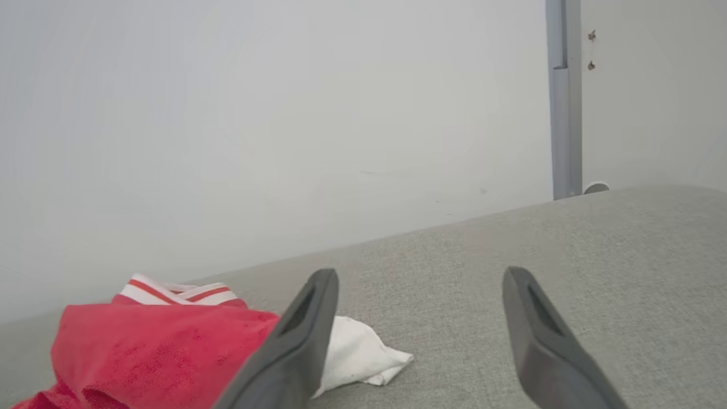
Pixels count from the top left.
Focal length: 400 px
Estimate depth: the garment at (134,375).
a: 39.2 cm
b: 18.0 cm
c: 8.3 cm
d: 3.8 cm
b

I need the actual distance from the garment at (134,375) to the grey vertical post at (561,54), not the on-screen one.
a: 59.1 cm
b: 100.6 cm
a

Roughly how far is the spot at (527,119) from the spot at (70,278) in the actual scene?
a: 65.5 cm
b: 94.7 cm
a

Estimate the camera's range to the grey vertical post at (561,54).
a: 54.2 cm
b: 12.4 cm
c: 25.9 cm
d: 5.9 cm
a

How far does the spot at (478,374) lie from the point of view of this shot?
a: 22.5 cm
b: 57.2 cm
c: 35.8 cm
a

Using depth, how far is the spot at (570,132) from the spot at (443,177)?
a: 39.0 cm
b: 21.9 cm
b

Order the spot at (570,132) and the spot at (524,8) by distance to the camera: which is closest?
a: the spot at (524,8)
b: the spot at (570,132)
a

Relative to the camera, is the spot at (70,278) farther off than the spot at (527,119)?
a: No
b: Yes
b

